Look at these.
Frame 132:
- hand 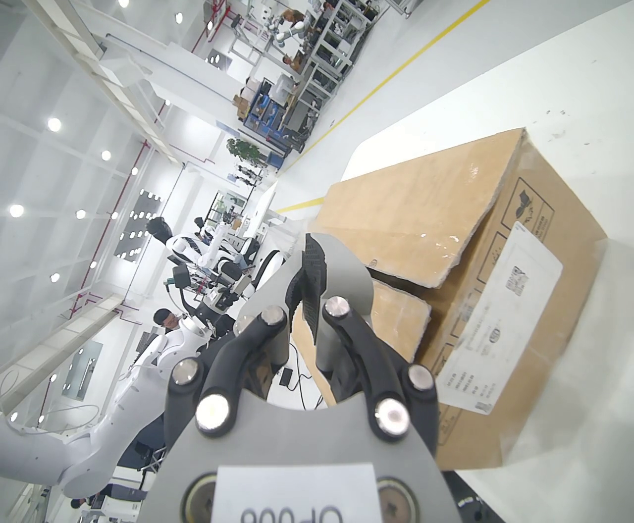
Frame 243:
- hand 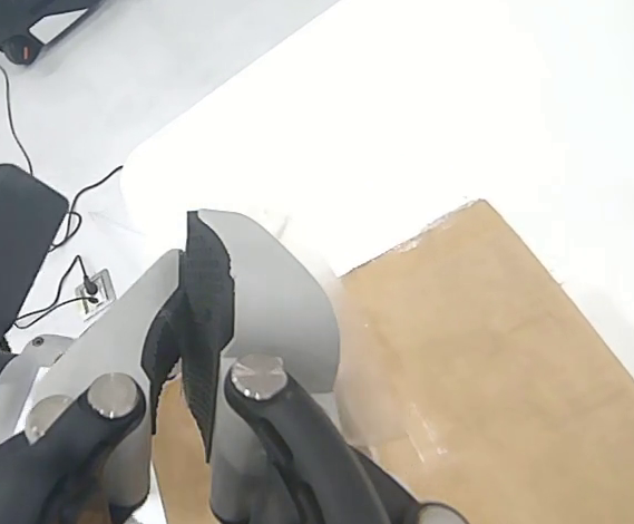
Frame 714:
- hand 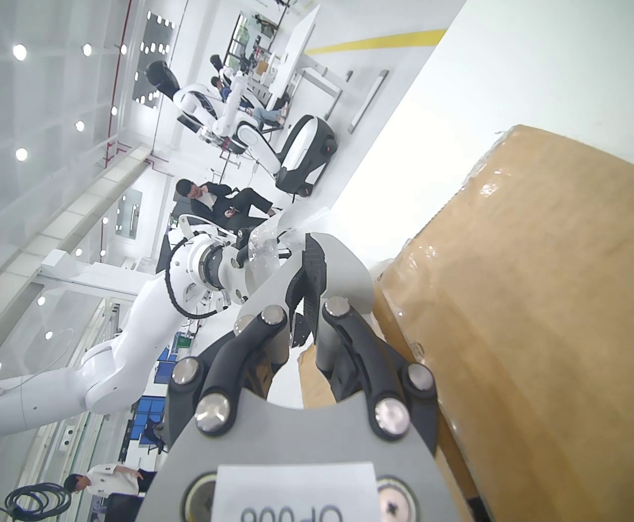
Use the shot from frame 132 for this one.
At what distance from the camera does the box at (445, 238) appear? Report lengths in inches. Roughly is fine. 6
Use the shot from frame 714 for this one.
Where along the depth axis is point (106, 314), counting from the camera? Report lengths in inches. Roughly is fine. 211
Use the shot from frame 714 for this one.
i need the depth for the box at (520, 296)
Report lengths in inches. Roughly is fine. 3
